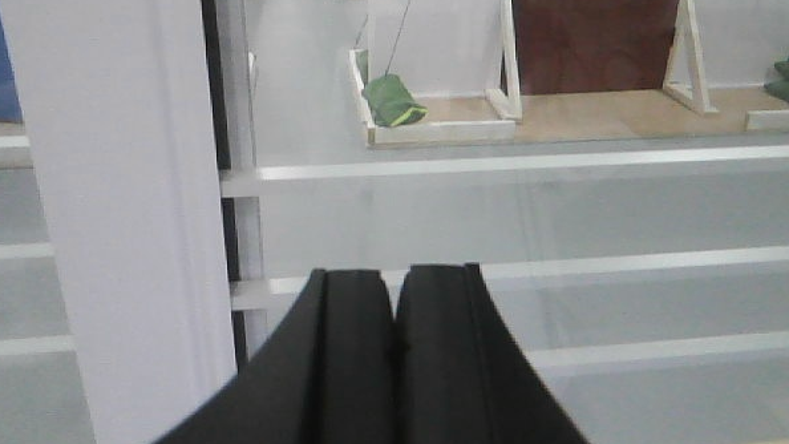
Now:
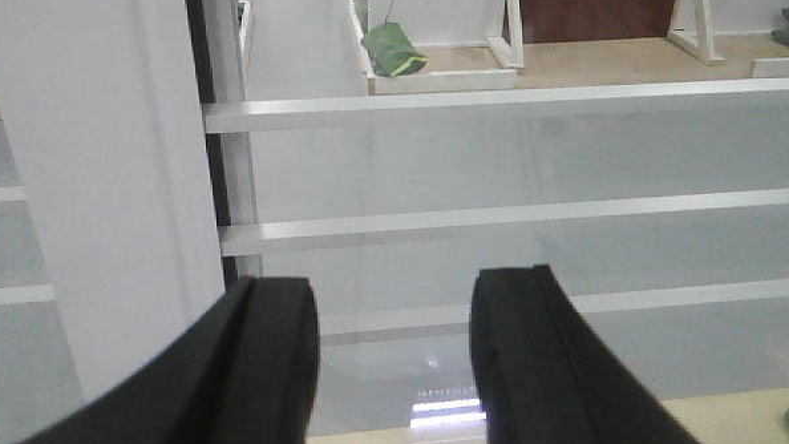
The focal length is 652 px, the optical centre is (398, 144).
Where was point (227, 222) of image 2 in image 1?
[238, 278]
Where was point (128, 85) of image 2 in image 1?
[145, 146]
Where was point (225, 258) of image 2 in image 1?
[234, 312]
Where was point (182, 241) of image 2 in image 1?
[193, 294]
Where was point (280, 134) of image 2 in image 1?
[289, 191]
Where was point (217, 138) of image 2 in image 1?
[228, 195]
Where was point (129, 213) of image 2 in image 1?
[142, 267]
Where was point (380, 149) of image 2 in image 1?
[384, 205]
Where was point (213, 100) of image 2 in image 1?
[225, 158]
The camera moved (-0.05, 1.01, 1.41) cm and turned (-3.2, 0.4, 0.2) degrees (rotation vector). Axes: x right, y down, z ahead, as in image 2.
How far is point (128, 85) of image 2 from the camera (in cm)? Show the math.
In image 1: (145, 146)
Lens distortion: small
With the camera's turn undone = (145, 146) rotated by (3.2, -0.4, -0.2) degrees = (139, 110)
Disparity in y = 110 - 85 = 25 px
Pixels from centre = 110 - 144 = -34 px
Depth = (focal length * move down - pixels from centre * move ahead) / disparity = (652 * 1.01 - (-34) * 1.41) / 25 = (658.52 - (-47.94)) / 25 = 706.46 / 25 = 28.3 cm
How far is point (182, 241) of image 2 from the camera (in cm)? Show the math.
In image 1: (193, 294)
Lens distortion: small
With the camera's turn undone = (193, 294) rotated by (3.2, -0.4, -0.2) degrees = (191, 257)
Disparity in y = 257 - 241 = 16 px
Pixels from centre = 257 - 144 = 113 px
Depth = (focal length * move down - pixels from centre * move ahead) / disparity = (652 * 1.01 - 113 * 1.41) / 16 = (658.52 - 159.33) / 16 = 499.19 / 16 = 31.2 cm
